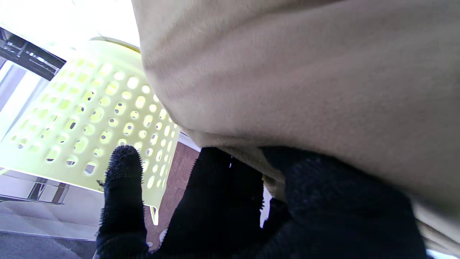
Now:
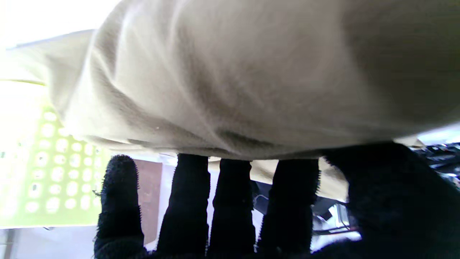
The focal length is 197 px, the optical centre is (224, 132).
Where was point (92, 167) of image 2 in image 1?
[160, 133]
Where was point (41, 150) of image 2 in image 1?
[124, 102]
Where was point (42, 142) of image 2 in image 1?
[127, 95]
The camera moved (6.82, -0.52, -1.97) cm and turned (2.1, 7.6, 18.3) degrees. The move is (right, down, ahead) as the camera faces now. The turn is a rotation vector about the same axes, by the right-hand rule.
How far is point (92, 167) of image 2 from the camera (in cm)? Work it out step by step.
In image 1: (160, 133)
Lens distortion: small
Corrected for the turn = (160, 133) rotated by (-2.1, -7.6, -18.3) degrees = (135, 166)
Parallax in x = 135 − 92 = 43 px
Pixels from centre = 135 − 224 = -89 px
Depth = (focal length × move right − pixels from centre × move ahead) / parallax = (197 × 6.82 − (-89) × (-1.97)) / 43 = (1343.54 − 175.33) / 43 = 1168.21 / 43 = 27.2 cm
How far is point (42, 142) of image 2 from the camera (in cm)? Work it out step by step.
In image 1: (127, 95)
Lens distortion: small
Corrected for the turn = (127, 95) rotated by (-2.1, -7.6, -18.3) degrees = (87, 139)
Parallax in x = 87 − 42 = 45 px
Pixels from centre = 87 − 224 = -137 px
Depth = (focal length × move right − pixels from centre × move ahead) / parallax = (197 × 6.82 − (-137) × (-1.97)) / 45 = (1343.54 − 269.89) / 45 = 1073.65 / 45 = 23.9 cm
